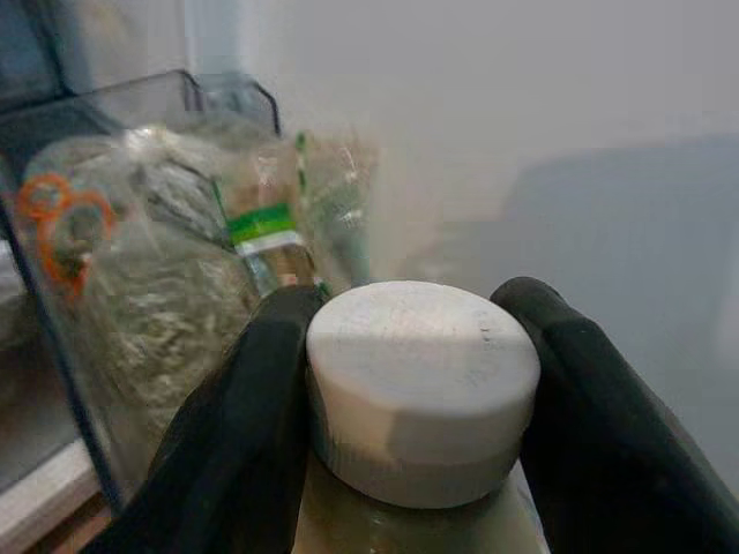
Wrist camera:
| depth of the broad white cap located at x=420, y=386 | 6.6 cm |
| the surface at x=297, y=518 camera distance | 7.6 cm |
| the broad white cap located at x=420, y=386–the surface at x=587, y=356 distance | 2.4 cm |
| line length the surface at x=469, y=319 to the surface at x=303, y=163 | 11.2 cm |
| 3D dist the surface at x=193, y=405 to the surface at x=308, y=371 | 1.7 cm |
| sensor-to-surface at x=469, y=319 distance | 8.2 cm |
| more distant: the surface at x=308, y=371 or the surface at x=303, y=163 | the surface at x=303, y=163 |
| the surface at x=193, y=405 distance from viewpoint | 6.5 cm |
